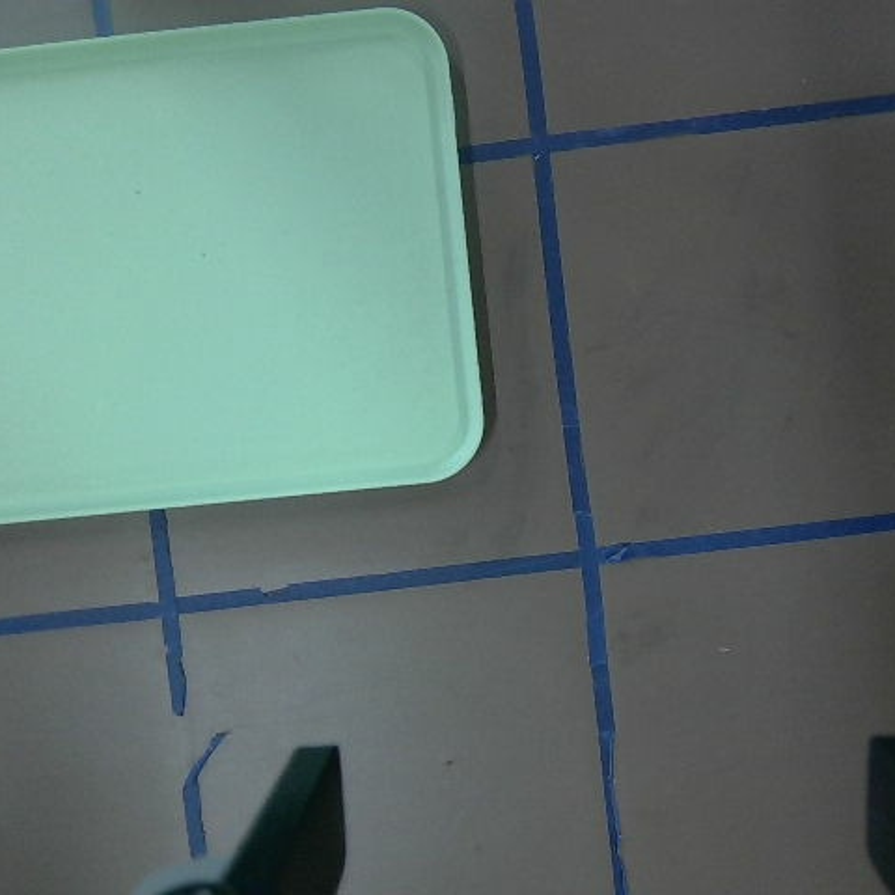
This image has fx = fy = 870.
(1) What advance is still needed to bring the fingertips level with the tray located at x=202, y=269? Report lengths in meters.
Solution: 0.35 meters.
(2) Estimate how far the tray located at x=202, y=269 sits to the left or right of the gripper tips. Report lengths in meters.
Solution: 0.21 meters to the left.
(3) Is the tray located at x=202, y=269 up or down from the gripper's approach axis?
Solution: Up.
